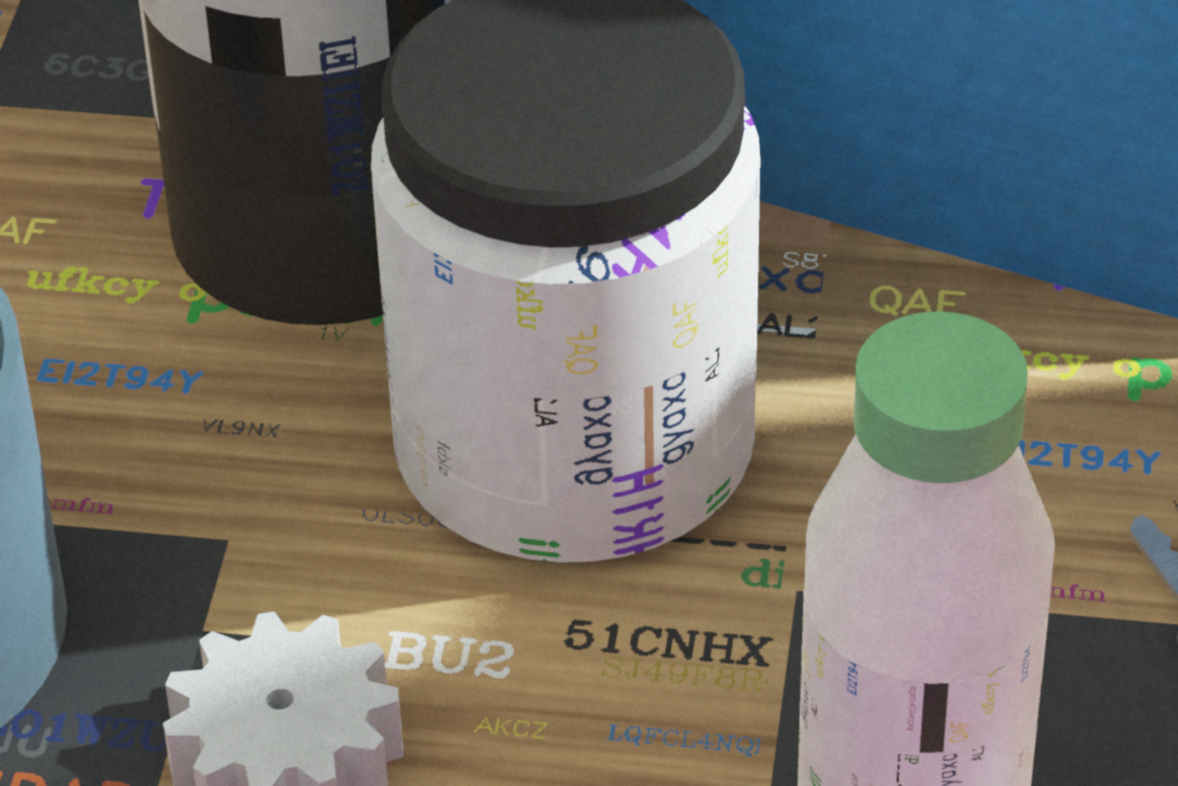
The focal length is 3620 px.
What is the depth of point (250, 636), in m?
0.780
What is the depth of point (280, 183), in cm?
82.0
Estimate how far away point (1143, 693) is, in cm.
76.4
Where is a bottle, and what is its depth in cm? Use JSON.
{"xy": [928, 571], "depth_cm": 64.1}
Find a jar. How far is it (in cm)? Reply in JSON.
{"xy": [569, 271], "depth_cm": 72.9}
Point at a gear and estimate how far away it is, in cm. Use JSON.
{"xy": [283, 710], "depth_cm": 74.1}
